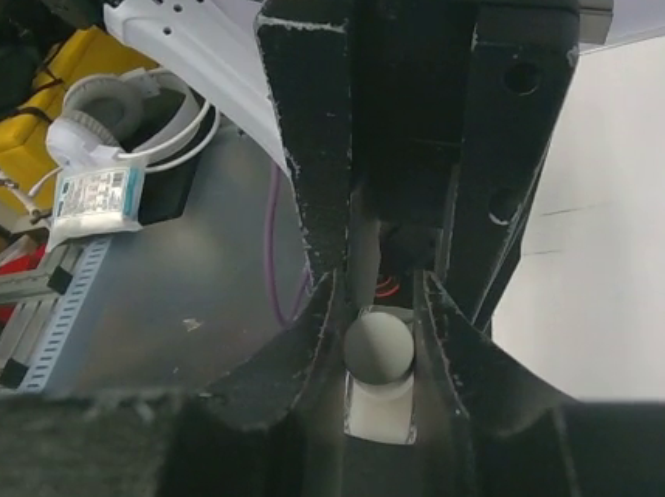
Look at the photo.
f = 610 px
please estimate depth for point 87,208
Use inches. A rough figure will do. 30 in
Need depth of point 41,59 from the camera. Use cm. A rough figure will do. 245 cm
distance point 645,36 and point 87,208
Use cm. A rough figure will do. 68 cm
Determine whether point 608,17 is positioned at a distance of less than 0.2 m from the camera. yes
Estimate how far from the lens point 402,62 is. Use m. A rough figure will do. 0.14 m
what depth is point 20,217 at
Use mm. 2546 mm
